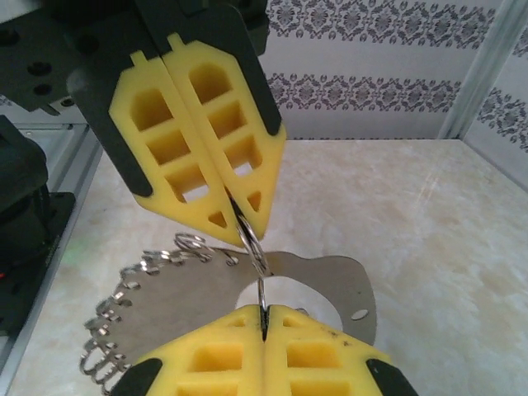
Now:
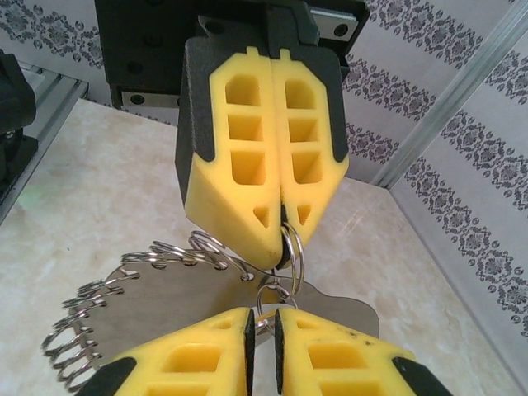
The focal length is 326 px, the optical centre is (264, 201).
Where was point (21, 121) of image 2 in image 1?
[34, 181]
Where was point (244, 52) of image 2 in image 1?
moved
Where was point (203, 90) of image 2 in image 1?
moved
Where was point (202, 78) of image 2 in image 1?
moved
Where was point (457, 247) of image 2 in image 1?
out of view
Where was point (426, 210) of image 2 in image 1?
[517, 150]
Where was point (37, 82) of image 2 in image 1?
[68, 137]
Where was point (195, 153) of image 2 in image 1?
moved
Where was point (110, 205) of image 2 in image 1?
[151, 240]
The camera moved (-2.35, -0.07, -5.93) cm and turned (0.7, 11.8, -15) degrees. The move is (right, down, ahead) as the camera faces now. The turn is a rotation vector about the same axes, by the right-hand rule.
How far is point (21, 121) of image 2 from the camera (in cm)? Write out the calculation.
Same point in image 1: (34, 181)
Lens distortion: small
Without the rotation = (34, 181) rotated by (-0.7, -11.8, 15) degrees = (-68, 102)
Shift in x = -68 − 21 = -89 px
Pixels from centre = -68 − 264 = -332 px
Depth = (focal length × move right − pixels from centre × move ahead) ÷ shift = (326 × (-2.35) − (-332) × (-5.93)) ÷ (-89) = (-766.1 − 1968.76) ÷ (-89) = -2734.86 ÷ (-89) = 30.7 cm
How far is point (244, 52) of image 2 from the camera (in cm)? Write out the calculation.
Same point in image 1: it moved, so can't triangulate
Estimated depth ≈ 10.1 cm
